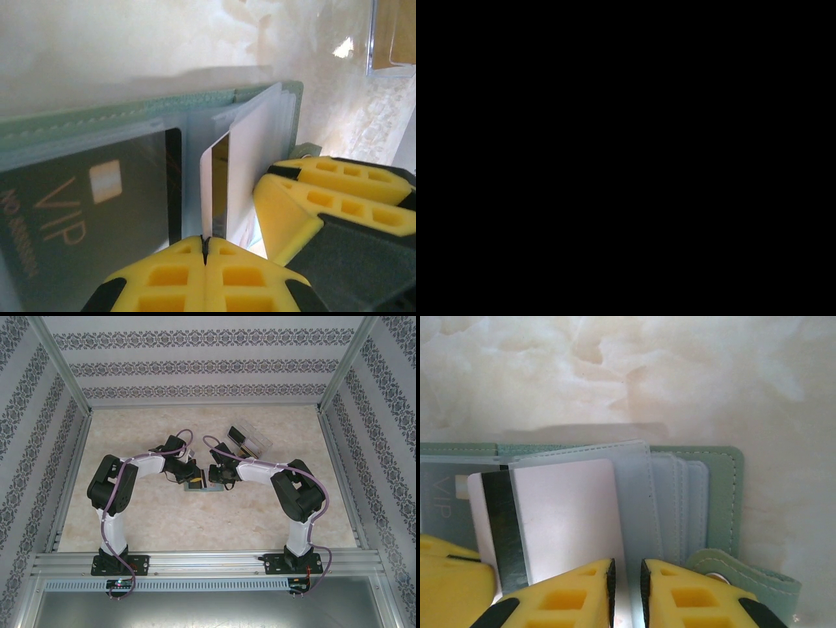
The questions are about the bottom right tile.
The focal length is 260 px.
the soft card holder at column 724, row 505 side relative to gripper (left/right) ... Right.
